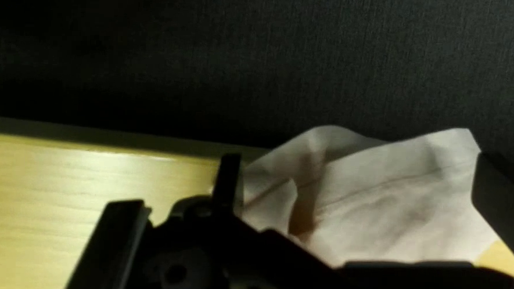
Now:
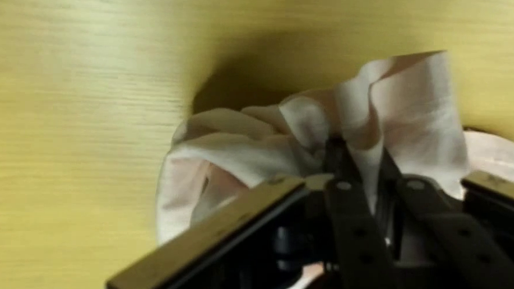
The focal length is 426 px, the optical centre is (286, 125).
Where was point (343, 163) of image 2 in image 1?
on the gripper
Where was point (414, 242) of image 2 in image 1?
on the gripper
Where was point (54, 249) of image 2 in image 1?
out of view
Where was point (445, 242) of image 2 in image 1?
on the gripper
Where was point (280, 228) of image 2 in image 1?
on the gripper
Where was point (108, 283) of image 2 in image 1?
on the gripper
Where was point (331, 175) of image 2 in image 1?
on the gripper
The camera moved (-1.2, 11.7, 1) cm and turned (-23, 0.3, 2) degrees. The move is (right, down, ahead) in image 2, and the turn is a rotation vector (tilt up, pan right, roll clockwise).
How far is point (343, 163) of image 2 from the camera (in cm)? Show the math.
Same point in image 1: it moves with the camera, so can't triangulate
Estimated depth ≈ 14.3 cm
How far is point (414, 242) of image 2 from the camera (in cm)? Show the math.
Same point in image 1: it moves with the camera, so can't triangulate
Estimated depth ≈ 11.6 cm
